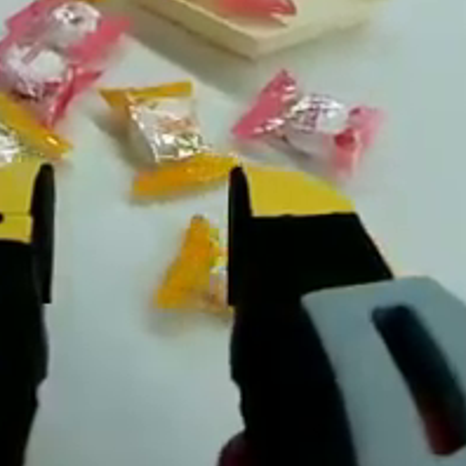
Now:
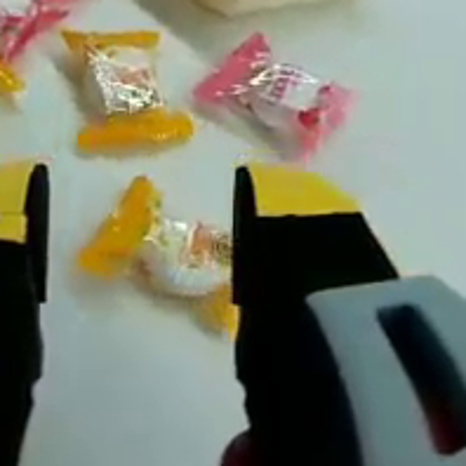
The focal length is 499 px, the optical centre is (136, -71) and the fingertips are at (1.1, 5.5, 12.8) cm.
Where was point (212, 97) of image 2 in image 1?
[251, 134]
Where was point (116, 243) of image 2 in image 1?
[185, 278]
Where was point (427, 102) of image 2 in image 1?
[446, 111]
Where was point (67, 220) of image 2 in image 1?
[134, 264]
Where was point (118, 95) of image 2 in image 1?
[165, 143]
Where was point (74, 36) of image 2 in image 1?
[112, 94]
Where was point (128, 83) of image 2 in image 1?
[172, 131]
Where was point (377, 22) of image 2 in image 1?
[391, 44]
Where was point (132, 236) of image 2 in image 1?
[199, 271]
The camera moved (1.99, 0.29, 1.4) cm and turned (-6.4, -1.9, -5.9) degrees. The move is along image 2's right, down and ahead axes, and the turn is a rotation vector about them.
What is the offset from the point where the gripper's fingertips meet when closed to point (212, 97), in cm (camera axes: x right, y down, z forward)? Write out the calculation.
Match in image 1: (251, 134)
Lens distortion: too large to triangulate
Depth ≈ 22.7 cm
Right of the camera ≈ 3.6 cm
Down from the camera ≈ 8.0 cm
Offset = (right, down, depth) - fingertips = (3.6, 8.0, 22.7) - (1.1, 5.5, 12.8) = (2.5, 2.5, 9.9) cm
Between the fingers? no
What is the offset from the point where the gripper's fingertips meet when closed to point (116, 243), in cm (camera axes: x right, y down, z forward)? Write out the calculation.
Match in image 1: (185, 278)
Lens distortion: too large to triangulate
Depth ≈ 15.3 cm
Right of the camera ≈ -0.7 cm
Down from the camera ≈ 11.3 cm
Offset = (right, down, depth) - fingertips = (-0.7, 11.3, 15.3) - (1.1, 5.5, 12.8) = (-1.8, 5.8, 2.5) cm
Between the fingers? no
